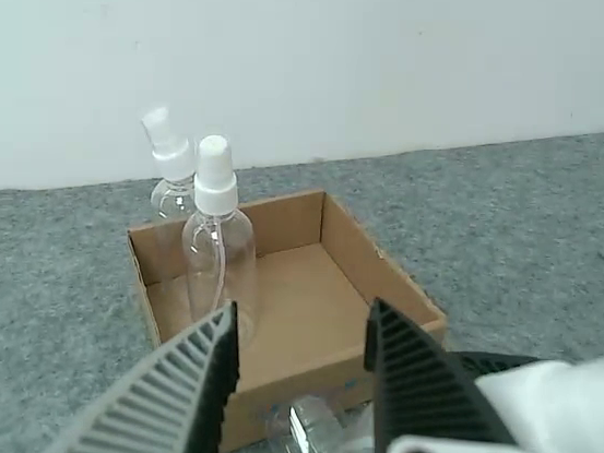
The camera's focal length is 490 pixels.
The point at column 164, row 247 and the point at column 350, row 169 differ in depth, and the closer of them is the point at column 164, row 247.
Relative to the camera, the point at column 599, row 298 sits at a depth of 40cm.
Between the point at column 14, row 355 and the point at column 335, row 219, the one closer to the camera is the point at column 14, row 355.
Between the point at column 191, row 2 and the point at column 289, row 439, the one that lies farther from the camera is the point at column 191, row 2.
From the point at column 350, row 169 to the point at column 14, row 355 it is 36cm.
